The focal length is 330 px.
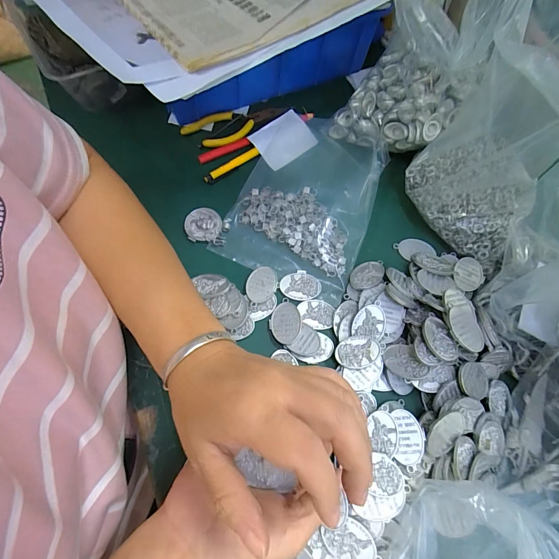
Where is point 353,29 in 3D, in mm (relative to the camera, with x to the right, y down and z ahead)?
(85, -285, 372)

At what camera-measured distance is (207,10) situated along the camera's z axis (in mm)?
352

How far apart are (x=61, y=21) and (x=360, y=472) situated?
445 mm

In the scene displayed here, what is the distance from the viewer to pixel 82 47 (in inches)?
11.57

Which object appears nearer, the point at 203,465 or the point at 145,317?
the point at 203,465

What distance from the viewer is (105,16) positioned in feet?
1.094

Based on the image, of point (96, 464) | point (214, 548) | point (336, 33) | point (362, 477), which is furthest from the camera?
point (336, 33)

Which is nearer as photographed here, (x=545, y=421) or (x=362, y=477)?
(x=362, y=477)

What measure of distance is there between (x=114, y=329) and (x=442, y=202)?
0.326 meters

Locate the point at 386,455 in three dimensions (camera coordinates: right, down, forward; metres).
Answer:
(0.088, 0.144, 0.267)

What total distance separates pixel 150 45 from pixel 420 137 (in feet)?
0.939

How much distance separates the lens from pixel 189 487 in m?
0.211

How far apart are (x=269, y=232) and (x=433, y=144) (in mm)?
194

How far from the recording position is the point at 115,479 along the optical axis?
0.236 m

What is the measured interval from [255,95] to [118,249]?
28.1cm

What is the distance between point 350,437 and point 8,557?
0.168 metres

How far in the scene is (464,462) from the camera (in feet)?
0.892

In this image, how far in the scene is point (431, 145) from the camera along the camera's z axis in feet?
1.116

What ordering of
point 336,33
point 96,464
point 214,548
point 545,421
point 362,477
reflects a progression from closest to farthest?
point 362,477 → point 214,548 → point 96,464 → point 545,421 → point 336,33

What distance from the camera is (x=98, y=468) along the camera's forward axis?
0.230 m

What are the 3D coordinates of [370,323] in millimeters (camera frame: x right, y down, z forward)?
(87, 42, 312)

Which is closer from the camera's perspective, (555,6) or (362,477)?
(362,477)

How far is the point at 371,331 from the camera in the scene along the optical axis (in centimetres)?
31.1
